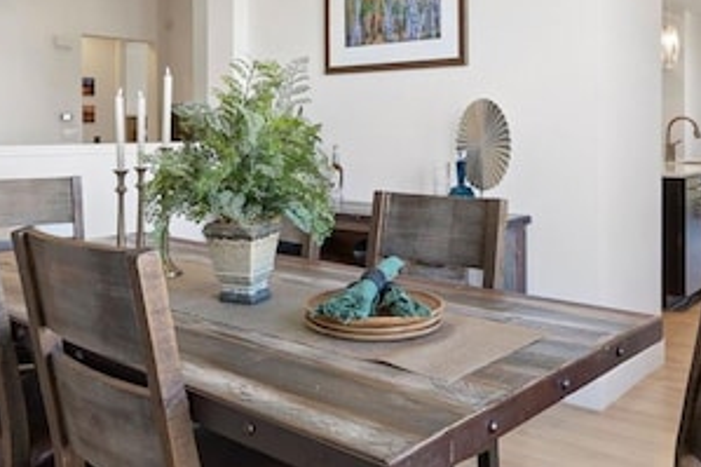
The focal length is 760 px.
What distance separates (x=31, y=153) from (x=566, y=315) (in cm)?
249

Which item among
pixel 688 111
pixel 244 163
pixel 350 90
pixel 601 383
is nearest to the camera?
pixel 244 163

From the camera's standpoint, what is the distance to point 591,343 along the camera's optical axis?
1458mm

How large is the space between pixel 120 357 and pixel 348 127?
9.64 feet

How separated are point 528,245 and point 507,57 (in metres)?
0.83

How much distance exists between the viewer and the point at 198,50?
7.05 meters

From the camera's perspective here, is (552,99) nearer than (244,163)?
No

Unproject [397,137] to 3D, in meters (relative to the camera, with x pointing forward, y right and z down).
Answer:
(3.80, 0.23, -0.49)

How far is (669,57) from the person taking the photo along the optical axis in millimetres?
8851

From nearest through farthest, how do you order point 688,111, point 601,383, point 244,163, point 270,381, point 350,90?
point 270,381 < point 244,163 < point 601,383 < point 350,90 < point 688,111

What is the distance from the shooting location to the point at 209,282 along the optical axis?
6.46 feet

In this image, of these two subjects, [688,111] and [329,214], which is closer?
[329,214]

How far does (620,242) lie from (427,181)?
2.94ft

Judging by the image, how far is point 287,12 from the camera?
4145 mm

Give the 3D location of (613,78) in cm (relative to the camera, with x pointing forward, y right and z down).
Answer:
(324, 109, -66)

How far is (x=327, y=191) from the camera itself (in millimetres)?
1767

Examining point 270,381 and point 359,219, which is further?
point 359,219

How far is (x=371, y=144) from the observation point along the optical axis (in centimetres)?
390

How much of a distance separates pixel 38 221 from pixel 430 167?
1.87m

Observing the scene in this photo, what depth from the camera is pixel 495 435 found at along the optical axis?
116 centimetres

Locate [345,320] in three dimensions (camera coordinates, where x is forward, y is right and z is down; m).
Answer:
(1.46, -0.01, 0.16)

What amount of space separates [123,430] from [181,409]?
0.52ft

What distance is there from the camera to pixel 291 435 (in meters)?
1.07
